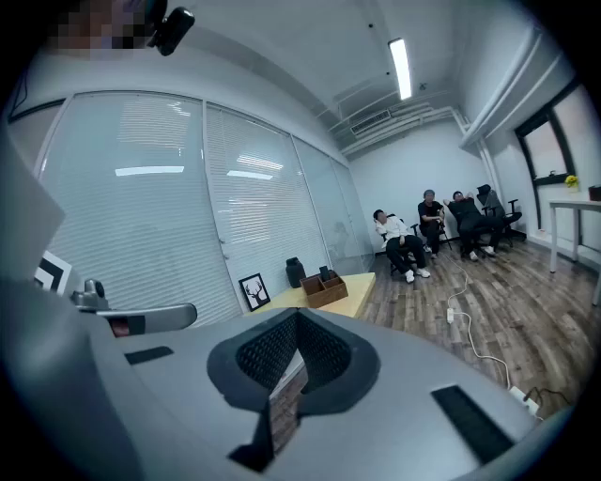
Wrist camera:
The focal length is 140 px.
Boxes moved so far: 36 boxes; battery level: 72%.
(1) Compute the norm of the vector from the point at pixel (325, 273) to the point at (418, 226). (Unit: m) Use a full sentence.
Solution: The estimated distance from the point at (418, 226) to the point at pixel (325, 273) is 3.14 m.
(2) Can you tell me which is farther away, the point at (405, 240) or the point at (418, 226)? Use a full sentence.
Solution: Of the point at (405, 240) and the point at (418, 226), the one with the larger depth is the point at (418, 226).
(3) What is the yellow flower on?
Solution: The white table
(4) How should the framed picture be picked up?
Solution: Grip it gently by the edges of its frame and avoid pressing on the front.
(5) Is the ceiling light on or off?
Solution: The ceiling light is on.
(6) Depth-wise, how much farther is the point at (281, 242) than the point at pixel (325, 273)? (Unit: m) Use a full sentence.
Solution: Relative to the point at pixel (325, 273), the point at (281, 242) is further back by 0.45 m.
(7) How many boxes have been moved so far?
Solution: So far, 36 boxes have been moved.
